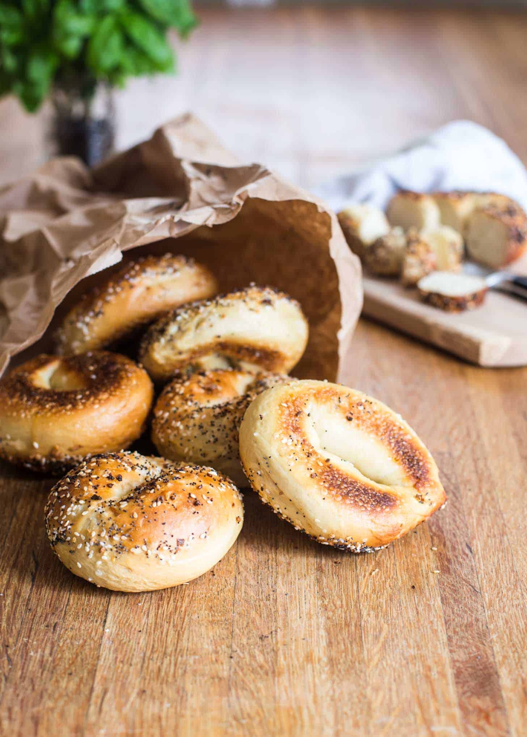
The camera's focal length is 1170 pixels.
The maximum extent of the golden brown bagel at pixel (337, 464) is roughly twelve centimetres.
The real-world width of the golden brown bagel at pixel (337, 464) is close to eight centimetres.
In this image, the depth of the golden brown bagel at pixel (337, 464) is roughly sixty-five centimetres.
